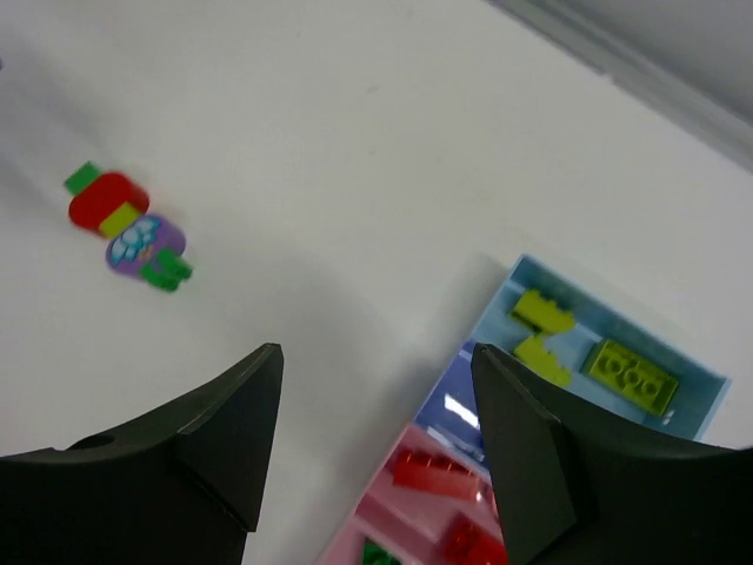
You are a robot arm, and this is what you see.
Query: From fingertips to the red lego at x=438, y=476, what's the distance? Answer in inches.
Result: Roughly 9.3 inches.
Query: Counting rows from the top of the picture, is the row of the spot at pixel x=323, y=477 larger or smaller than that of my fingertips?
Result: The row number is larger for the spot at pixel x=323, y=477.
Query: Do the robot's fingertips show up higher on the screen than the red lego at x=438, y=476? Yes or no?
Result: Yes.
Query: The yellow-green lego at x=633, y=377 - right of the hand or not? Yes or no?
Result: yes
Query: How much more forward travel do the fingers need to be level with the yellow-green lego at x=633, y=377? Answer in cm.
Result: 10.5 centimeters in the pointing direction.
